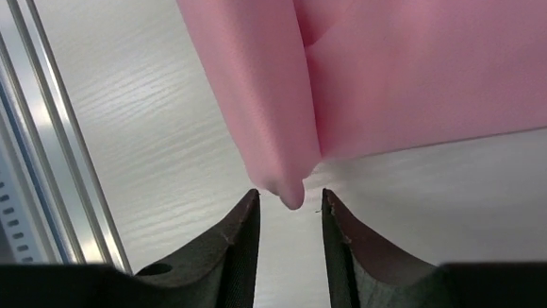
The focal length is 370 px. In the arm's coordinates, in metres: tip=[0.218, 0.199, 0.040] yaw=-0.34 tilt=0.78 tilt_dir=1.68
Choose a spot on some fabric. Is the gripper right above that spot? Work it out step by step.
Fabric: at (349, 39)
Spot straight below the gripper: (298, 194)
Offset right in the picture ≈ 0.015 m
Offset up in the picture ≈ 0.065 m
Picture right, in the arm's axes = (cos(yaw), sin(yaw)) = (cos(-0.34), sin(-0.34)) = (0.943, -0.333)
Picture up, in the arm's axes = (-sin(yaw), cos(yaw)) = (0.333, 0.943)
Move = offset right × picture right + offset up × picture up = 0.015 × (0.943, -0.333) + 0.065 × (0.333, 0.943) = (0.036, 0.056) m
Target = tip + move = (0.218, 0.199) + (0.036, 0.056) = (0.254, 0.255) m
Distance to move = √(0.036² + 0.056²) = 0.067 m
Lined up (within 0.02 m)? 0.067 ≥ 0.02, so no
